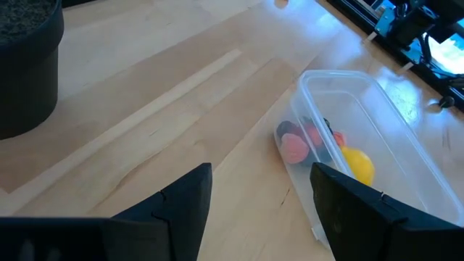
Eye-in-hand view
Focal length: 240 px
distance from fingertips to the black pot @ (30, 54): 5 inches.
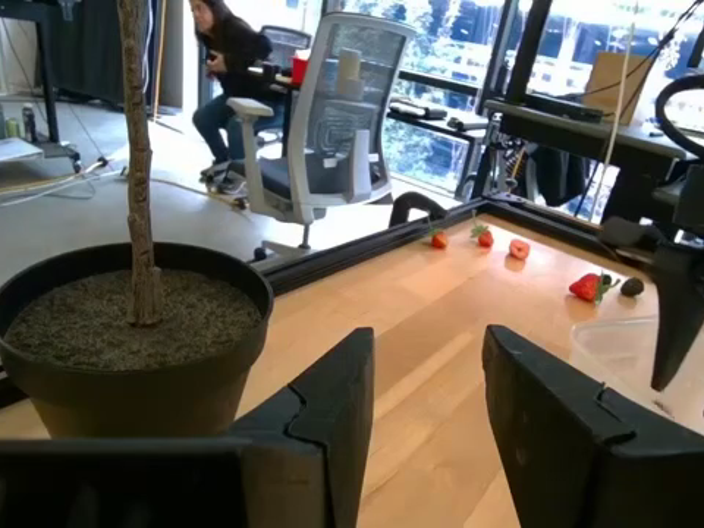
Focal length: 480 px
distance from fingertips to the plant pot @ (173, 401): 6 inches.
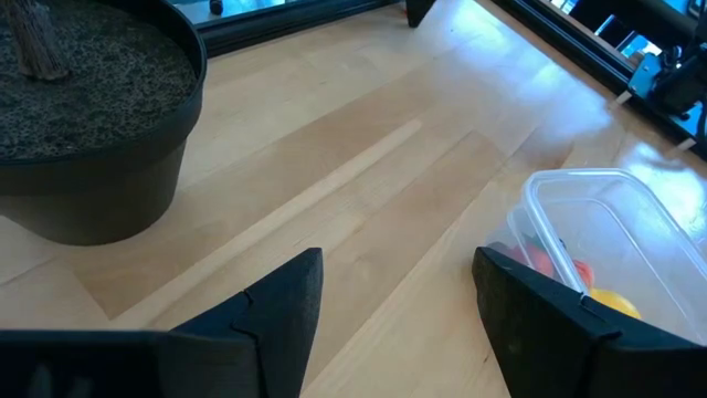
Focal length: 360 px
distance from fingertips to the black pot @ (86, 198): 5 inches.
